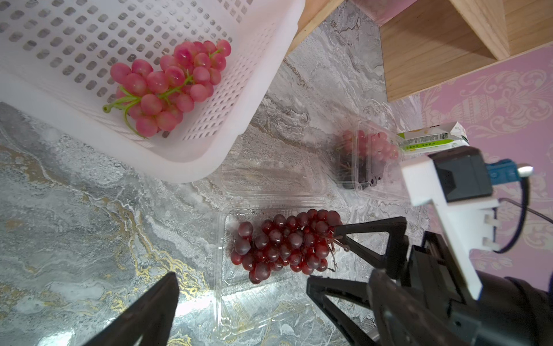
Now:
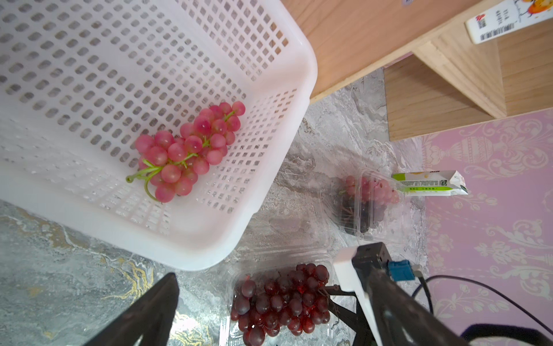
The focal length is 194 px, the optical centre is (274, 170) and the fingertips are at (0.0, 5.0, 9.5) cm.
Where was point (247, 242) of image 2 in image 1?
[240, 192]
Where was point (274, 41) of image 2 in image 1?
out of view
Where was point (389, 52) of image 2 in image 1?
out of view
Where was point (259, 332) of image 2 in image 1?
[264, 265]
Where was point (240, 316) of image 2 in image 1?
[242, 256]
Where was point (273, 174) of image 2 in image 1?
[259, 96]
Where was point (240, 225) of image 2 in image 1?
[225, 143]
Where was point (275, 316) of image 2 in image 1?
[276, 248]
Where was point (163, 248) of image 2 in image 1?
[143, 159]
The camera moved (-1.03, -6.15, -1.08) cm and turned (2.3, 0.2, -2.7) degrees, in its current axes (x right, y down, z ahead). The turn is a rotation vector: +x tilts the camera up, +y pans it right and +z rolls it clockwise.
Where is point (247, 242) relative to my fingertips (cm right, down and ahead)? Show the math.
Same point in image 1: (240, 192)
Lens distortion: small, but non-square pixels can throw off triangulation
Depth ≈ 28.7 cm
Right of the camera ≈ -4.0 cm
Down from the camera ≈ 10.1 cm
From the fingertips = (right, down, depth) − fingertips = (-4.0, 10.1, 28.7) − (0.0, 5.0, 9.5) = (-4.0, 5.1, 19.2) cm
If I closed now, would that point be between the fingertips? no
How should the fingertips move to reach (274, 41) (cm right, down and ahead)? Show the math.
Same point in image 1: out of view, so can't triangulate
Depth ≈ 24.2 cm
Right of the camera ≈ 0.0 cm
Down from the camera ≈ -15.1 cm
From the fingertips = (right, down, depth) − fingertips = (0.0, -15.1, 24.2) − (0.0, 5.0, 9.5) = (0.0, -20.1, 14.7) cm
If I closed now, would that point be between the fingertips? no
